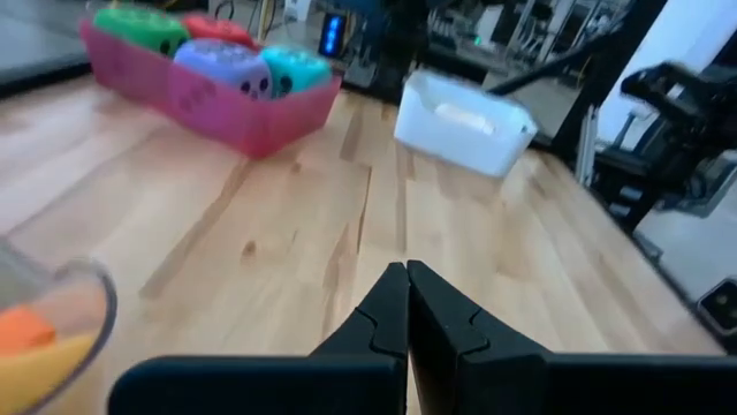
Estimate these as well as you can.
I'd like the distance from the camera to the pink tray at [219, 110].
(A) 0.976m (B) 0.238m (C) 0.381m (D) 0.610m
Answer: C
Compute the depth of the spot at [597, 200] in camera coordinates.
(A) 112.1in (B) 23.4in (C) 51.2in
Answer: B
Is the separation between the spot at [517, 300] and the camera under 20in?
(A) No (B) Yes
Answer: B
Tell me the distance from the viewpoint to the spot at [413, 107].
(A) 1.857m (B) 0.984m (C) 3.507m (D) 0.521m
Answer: D
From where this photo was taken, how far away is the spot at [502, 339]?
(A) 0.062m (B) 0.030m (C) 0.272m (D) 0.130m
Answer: A
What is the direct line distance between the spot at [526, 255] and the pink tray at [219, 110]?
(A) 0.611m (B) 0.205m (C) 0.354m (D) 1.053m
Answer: C
